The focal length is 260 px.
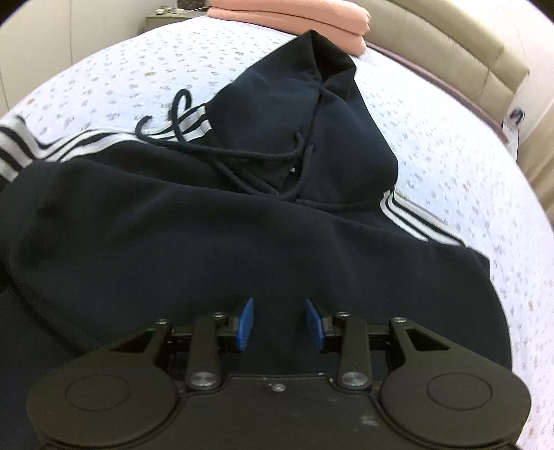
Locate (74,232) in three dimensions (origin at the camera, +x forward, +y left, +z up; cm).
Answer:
(11.1, 11.8, 0.4)

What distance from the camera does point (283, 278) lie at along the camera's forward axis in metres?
0.14

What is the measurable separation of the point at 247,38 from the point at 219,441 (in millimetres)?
751

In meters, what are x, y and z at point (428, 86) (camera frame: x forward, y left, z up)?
(0.926, -0.710, 0.745)

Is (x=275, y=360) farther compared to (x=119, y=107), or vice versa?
(x=119, y=107)

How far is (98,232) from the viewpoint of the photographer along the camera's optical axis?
0.383ft

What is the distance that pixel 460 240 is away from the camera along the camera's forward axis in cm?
27.1

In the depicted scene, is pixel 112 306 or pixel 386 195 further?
pixel 386 195

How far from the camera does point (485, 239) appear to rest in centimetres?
30.4

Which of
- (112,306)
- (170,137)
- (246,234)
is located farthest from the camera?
(170,137)

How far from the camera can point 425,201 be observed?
29.2 cm

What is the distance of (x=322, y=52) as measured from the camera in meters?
0.34

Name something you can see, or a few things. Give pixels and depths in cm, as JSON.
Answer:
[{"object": "bed", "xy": [450, 166], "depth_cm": 40.0}]

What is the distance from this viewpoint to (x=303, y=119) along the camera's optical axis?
0.27 metres

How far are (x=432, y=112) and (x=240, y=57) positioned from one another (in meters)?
0.57

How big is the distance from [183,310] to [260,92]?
0.865ft

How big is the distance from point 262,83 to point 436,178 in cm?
29.5

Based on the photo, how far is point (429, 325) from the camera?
161 millimetres
